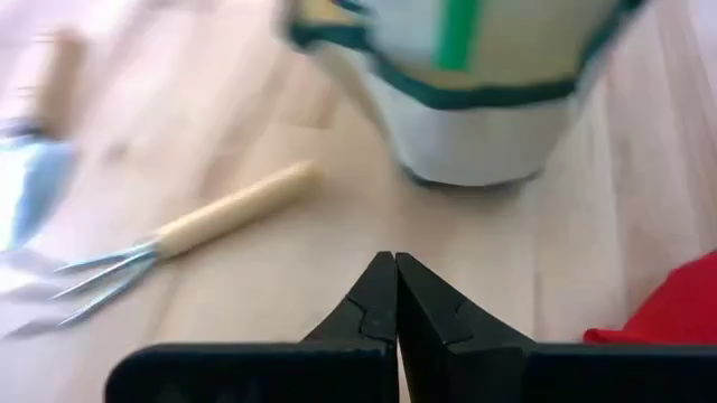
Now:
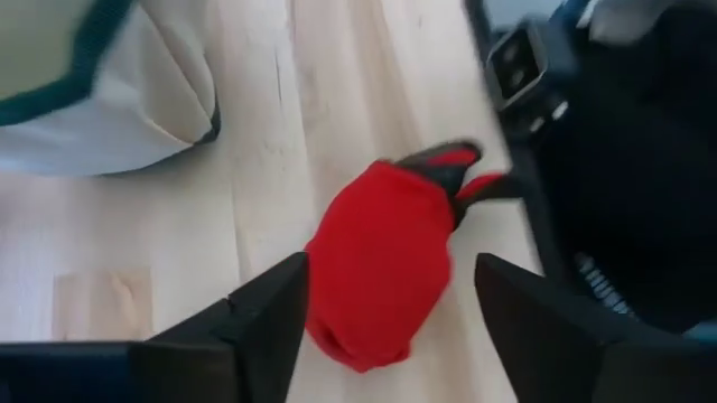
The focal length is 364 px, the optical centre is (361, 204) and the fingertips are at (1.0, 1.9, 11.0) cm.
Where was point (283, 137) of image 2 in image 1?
[591, 196]
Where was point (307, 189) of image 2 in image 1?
[614, 254]
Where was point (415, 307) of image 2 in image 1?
out of view
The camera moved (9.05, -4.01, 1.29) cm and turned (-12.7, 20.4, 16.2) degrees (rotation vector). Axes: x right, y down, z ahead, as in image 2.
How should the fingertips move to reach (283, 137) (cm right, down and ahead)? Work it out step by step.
In image 1: (591, 196)
Lens distortion: small
Corrected for the turn = (591, 196) rotated by (12.7, -20.4, -16.2) degrees = (424, 79)
Shift in x = 424 - 283 = 141 px
Pixels from centre = 424 - 361 = 63 px
Depth = (focal length * move right - pixels from centre * move ahead) / shift = (364 * 9.05 - 63 * 1.29) / 141 = (3294.2 - 81.27) / 141 = 3212.93 / 141 = 22.8 cm
Right of the camera = (x - centre x) * depth / focal length = (283 - 361) * 22.8 / 364 = -4.9 cm
Down from the camera = (y - centre y) * depth / focal length = (137 - 204) * 22.8 / 364 = -4.2 cm
From the fingertips = (right, down, depth) - fingertips = (-4.9, -4.2, 22.8) - (1.0, 1.9, 11.0) = (-5.9, -6.1, 11.8) cm
Would the fingertips close on that exact spot? no
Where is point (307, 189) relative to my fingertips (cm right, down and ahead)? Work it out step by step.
In image 1: (614, 254)
Lens distortion: small
Corrected for the turn = (614, 254) rotated by (12.7, -20.4, -16.2) degrees = (450, 126)
Shift in x = 450 - 307 = 143 px
Pixels from centre = 450 - 361 = 89 px
Depth = (focal length * move right - pixels from centre * move ahead) / shift = (364 * 9.05 - 89 * 1.29) / 143 = (3294.2 - 114.81) / 143 = 3179.39 / 143 = 22.2 cm
Right of the camera = (x - centre x) * depth / focal length = (307 - 361) * 22.2 / 364 = -3.3 cm
Down from the camera = (y - centre y) * depth / focal length = (189 - 204) * 22.2 / 364 = -0.9 cm
From the fingertips = (right, down, depth) - fingertips = (-3.3, -0.9, 22.2) - (1.0, 1.9, 11.0) = (-4.3, -2.8, 11.2) cm
Would the fingertips close on that exact spot? no
